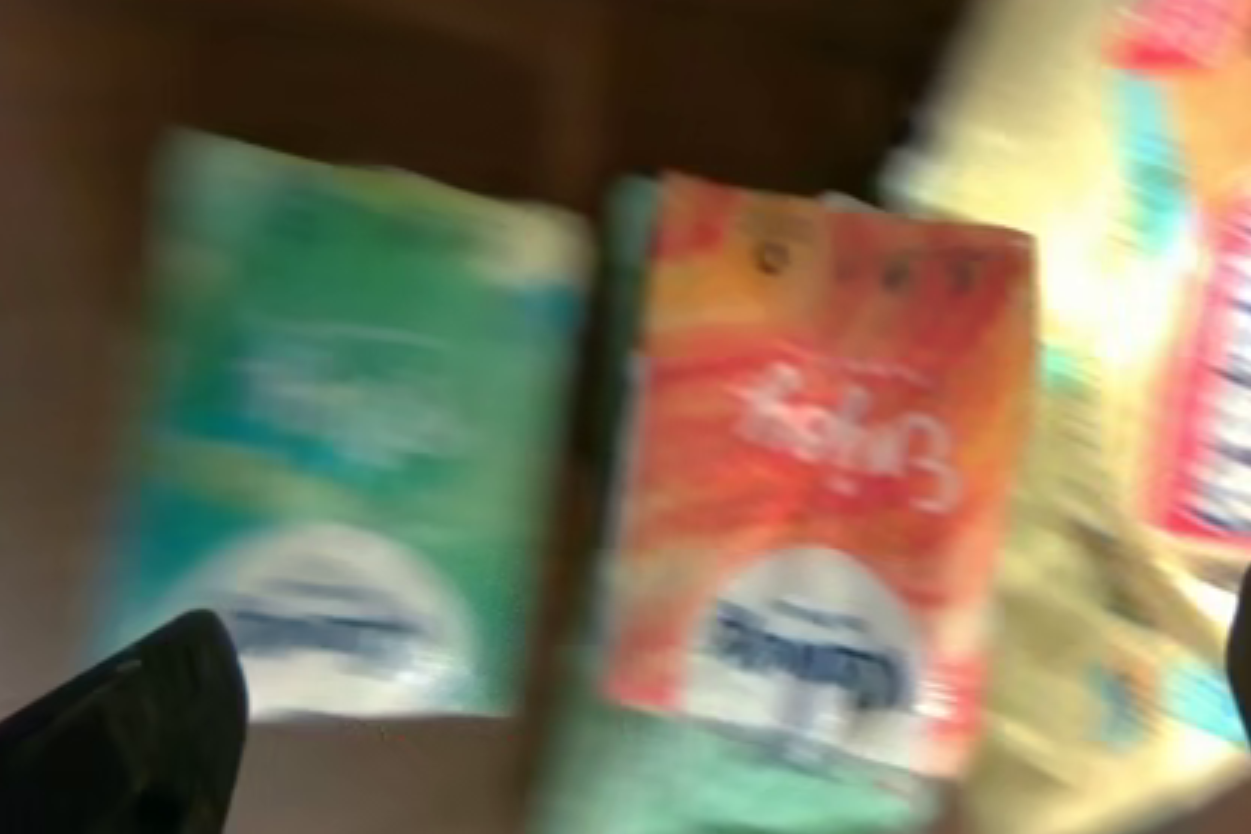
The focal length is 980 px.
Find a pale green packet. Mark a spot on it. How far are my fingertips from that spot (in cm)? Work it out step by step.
Where the fingertips would meet: pixel (706, 674), depth ≈ 9.5 cm
Pale green packet: pixel (367, 292), depth ≈ 12.8 cm
Forward = object depth - fingertip depth = 12.8 - 9.5 = 3.3 cm
Right of the fingertips ≈ -4.5 cm
Down from the fingertips ≈ -3.8 cm
Distance = √(forward² + right² + down²) = √(3.3² + (-4.5)² + (-3.8)²) = 6.8 cm
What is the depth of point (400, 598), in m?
0.134
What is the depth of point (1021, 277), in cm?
16.4
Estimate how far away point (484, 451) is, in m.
0.137
